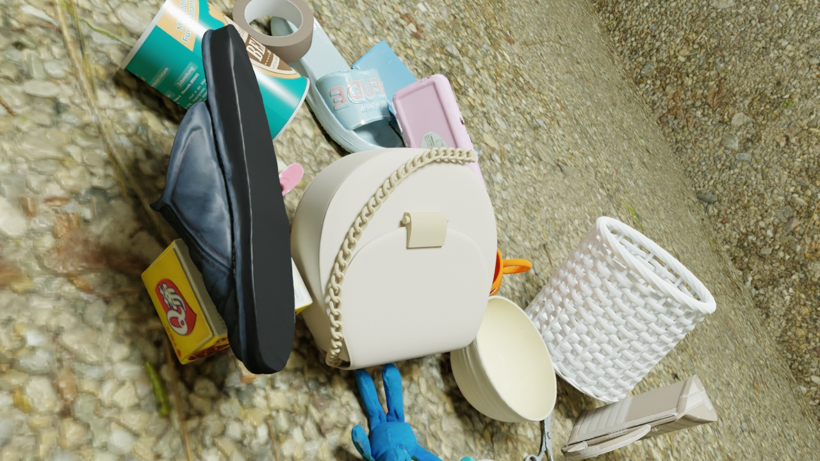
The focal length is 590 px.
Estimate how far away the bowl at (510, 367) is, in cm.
70.3
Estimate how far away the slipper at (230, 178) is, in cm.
43.9
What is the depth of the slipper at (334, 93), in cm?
75.5
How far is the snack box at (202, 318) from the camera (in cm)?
48.8
